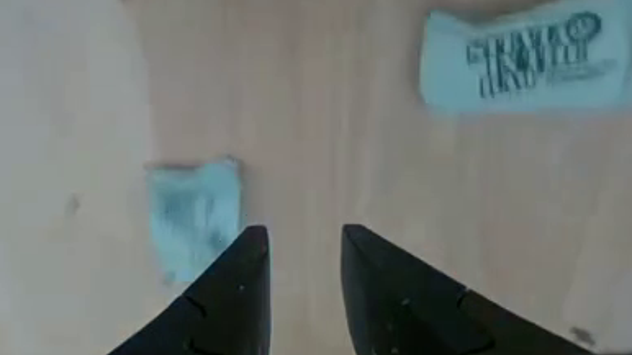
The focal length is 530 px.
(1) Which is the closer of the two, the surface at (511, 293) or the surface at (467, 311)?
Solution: the surface at (467, 311)
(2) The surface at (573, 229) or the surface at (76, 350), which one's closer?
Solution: the surface at (573, 229)
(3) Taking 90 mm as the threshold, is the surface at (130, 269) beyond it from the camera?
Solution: yes
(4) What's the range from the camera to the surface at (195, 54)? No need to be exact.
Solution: 150 mm
